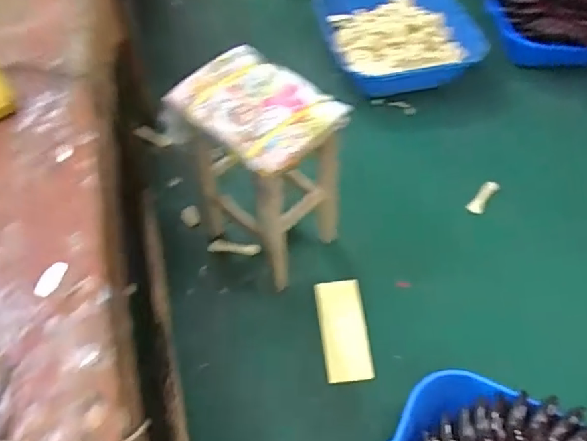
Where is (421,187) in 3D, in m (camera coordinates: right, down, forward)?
(0.565, -0.146, 2.291)

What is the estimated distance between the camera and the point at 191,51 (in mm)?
2237

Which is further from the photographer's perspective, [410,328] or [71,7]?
[410,328]

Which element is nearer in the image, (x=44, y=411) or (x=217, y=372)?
(x=44, y=411)

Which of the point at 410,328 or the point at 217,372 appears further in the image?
the point at 410,328

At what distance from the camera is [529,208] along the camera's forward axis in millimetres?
2219

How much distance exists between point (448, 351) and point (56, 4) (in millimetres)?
1979

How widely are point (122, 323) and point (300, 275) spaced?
802 mm

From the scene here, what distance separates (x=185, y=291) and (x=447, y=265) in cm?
129.4

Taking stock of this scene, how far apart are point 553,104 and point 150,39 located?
170.5 centimetres

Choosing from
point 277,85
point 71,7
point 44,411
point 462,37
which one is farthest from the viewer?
point 462,37

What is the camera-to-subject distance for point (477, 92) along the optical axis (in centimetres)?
215.8

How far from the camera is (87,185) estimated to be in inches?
32.54

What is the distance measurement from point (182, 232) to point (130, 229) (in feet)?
0.50

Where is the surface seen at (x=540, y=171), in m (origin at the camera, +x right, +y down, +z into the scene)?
(1.044, -0.205, 2.193)

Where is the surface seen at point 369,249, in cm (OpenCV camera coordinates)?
(33.8, 13.0, 232.0)

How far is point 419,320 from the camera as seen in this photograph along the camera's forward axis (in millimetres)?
2330

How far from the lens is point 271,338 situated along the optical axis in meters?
1.46

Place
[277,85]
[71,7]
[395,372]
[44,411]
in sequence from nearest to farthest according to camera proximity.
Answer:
[44,411] < [71,7] < [277,85] < [395,372]

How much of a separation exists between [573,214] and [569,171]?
0.594 ft

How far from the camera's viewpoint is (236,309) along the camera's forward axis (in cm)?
147.8

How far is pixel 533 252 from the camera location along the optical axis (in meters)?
2.22

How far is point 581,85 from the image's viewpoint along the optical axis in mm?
2106
